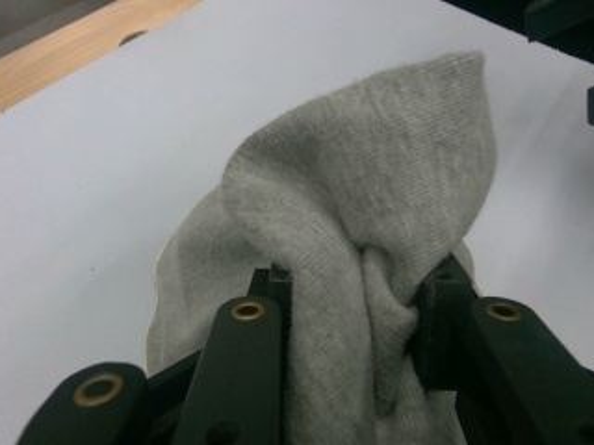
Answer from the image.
<question>Length of the straight line joining the grey fabric near 362,230 and the point at 552,58?</question>
<answer>42.3 centimeters.</answer>
<question>Which is more close to camera, the grey fabric near 362,230 or the point at 80,160?</question>
<answer>The grey fabric near 362,230.</answer>
<question>how far past the point at 336,182 is the point at 381,56, depth-wise</question>
<answer>30.2 centimeters.</answer>
<question>i need the depth for the point at 552,58</question>
<answer>38.8 centimeters.</answer>
